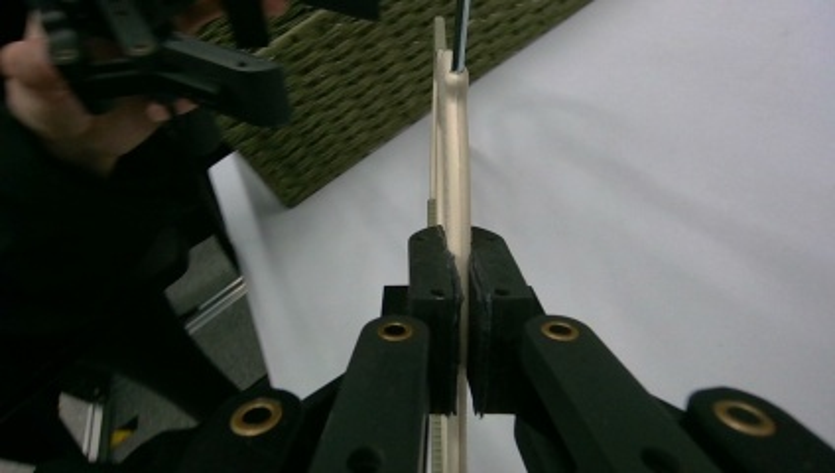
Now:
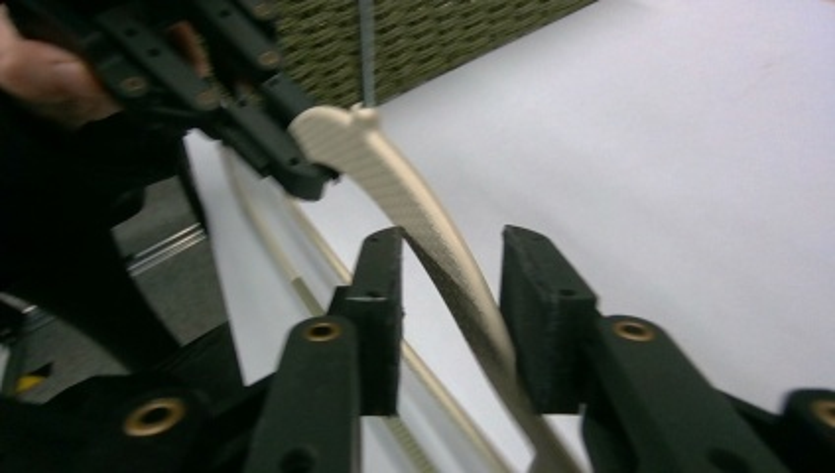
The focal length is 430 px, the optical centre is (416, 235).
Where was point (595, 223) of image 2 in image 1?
[614, 230]
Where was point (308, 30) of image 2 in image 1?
[311, 83]
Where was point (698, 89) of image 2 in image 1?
[711, 72]
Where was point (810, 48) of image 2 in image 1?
out of view
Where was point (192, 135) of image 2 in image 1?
[223, 194]
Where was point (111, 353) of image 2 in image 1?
[179, 408]
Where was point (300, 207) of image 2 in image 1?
[323, 251]
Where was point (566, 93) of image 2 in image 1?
[571, 99]
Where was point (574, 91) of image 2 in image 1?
[579, 96]
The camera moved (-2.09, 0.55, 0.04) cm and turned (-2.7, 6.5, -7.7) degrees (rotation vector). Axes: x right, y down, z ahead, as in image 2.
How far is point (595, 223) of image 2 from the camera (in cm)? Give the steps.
In image 1: (614, 230)
Lens distortion: small
Corrected for the turn = (614, 230) rotated by (2.7, -6.5, 7.7) degrees = (558, 233)
Disparity in x = 558 − 595 = -37 px
Pixels from centre = 558 − 416 = 142 px
Depth = (focal length × move right − pixels from centre × move ahead) / disparity = (430 × (-2.09) − 142 × 0.04) / (-37) = (-898.7 − 5.68) / (-37) = -904.38 / (-37) = 24.4 cm
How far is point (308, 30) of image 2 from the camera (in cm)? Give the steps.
In image 1: (311, 83)
Lens distortion: small
Corrected for the turn = (311, 83) rotated by (2.7, -6.5, 7.7) degrees = (279, 38)
Disparity in x = 279 − 308 = -29 px
Pixels from centre = 279 − 416 = -137 px
Depth = (focal length × move right − pixels from centre × move ahead) / disparity = (430 × (-2.09) − (-137) × 0.04) / (-29) = (-898.7 − (-5.48)) / (-29) = -893.22 / (-29) = 30.8 cm
